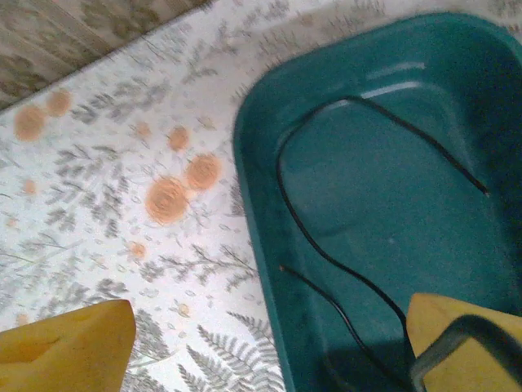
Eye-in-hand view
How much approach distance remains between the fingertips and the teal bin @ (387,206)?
Approximately 5.3 in.
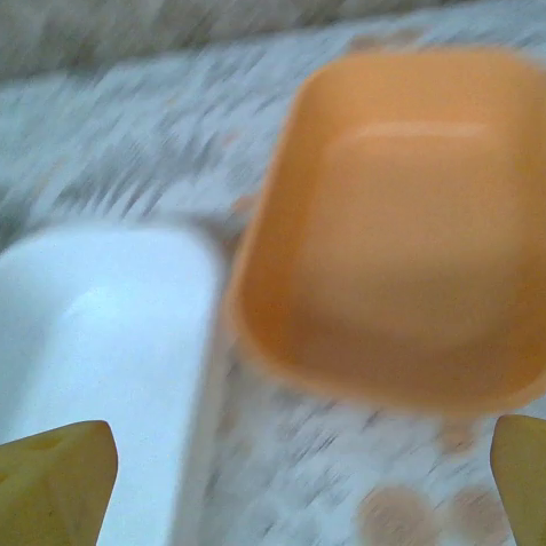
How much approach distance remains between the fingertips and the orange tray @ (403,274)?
Approximately 7.5 in.
